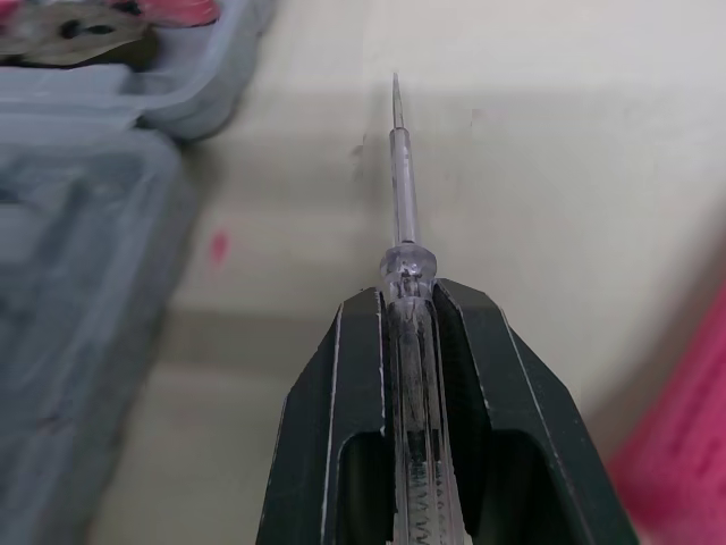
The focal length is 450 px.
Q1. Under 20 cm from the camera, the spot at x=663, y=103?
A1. yes

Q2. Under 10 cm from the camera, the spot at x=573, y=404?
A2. yes

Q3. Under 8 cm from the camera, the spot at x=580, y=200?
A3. no

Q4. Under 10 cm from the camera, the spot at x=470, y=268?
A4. no

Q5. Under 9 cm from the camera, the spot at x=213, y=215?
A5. no

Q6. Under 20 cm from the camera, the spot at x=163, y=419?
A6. yes

